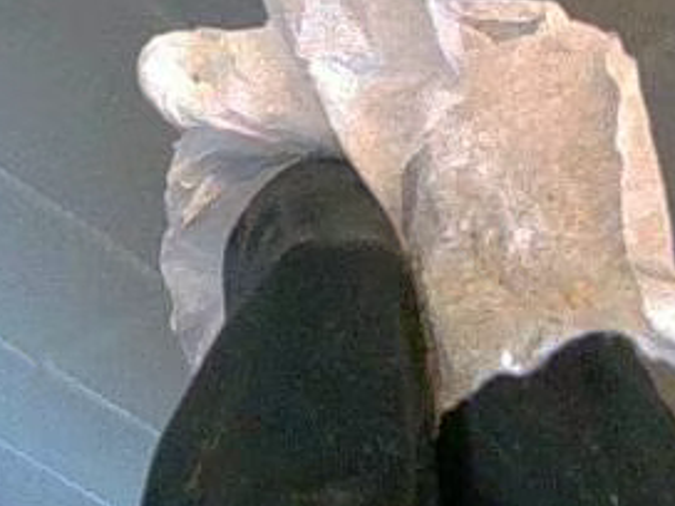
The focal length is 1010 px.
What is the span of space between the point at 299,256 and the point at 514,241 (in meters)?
0.02

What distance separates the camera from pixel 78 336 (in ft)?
1.19

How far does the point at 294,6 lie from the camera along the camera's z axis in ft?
0.30

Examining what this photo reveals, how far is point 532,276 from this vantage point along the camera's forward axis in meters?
0.07

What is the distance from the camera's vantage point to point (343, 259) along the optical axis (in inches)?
2.65

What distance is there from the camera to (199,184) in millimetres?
110

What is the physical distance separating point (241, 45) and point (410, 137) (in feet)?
0.08

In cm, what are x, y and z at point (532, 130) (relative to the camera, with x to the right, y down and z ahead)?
(1.6, -1.0, 8.2)

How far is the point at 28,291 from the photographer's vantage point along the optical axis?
347 mm

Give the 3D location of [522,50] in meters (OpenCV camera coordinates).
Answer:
(0.017, -0.018, 0.089)

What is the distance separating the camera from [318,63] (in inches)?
3.61

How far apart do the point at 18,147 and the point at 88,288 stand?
0.07m

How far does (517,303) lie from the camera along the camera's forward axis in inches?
2.68

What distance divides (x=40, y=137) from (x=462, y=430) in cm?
22.8

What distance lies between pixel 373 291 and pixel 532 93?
0.03 m

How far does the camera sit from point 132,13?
21.8 centimetres

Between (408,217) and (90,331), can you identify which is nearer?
(408,217)

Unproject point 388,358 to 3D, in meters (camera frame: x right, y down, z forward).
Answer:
(0.003, 0.006, 0.061)

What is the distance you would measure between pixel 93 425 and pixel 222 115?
353 mm

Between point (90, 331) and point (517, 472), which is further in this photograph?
point (90, 331)
